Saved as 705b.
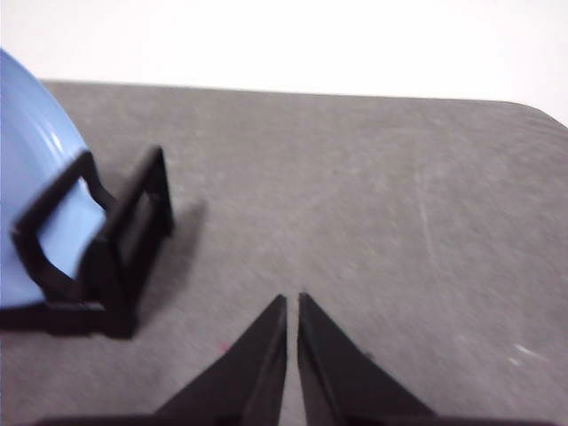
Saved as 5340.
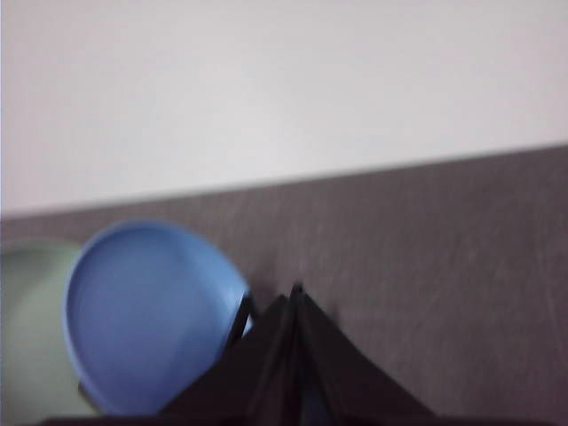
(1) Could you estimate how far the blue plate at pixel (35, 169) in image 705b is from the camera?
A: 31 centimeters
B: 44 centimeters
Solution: A
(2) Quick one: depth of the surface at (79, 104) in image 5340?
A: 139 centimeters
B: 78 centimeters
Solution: B
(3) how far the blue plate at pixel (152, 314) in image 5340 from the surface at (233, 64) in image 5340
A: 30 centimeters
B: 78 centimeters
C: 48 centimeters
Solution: C
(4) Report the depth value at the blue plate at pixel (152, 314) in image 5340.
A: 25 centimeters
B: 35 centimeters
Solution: B
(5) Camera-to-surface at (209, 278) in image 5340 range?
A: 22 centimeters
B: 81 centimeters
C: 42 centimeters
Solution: C
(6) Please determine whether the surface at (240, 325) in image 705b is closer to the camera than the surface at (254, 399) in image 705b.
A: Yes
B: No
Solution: B
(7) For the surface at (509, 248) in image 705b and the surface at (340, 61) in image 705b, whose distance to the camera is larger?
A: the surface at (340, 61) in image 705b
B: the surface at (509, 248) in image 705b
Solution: A
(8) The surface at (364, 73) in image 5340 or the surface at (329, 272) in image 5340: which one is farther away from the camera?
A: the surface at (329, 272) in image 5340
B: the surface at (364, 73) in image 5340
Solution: B
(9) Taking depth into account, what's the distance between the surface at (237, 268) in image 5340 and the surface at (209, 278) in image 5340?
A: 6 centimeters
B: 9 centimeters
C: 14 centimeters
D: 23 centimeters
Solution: C
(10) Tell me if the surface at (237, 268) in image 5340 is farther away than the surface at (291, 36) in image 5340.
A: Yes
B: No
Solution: B
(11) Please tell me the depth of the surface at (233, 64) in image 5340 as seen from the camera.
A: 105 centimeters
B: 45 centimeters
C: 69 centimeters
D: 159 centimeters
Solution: C
